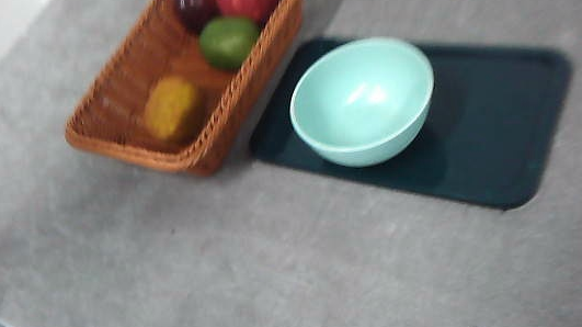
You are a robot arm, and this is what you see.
Operator: Which is closer: the dark purple fruit at [193, 3], the bowl at [364, 100]?
A: the bowl
B: the dark purple fruit
Robot: A
Operator: How much is the distance from the green fruit at [228, 41] to the plate at [495, 131]?
A: 5.2 inches
B: 2.5 inches
C: 10.8 inches
D: 22.7 inches
Robot: C
Operator: What's the distance from my viewpoint to the plate at [495, 131]?
A: 16.3 inches
B: 29.8 inches
Robot: A
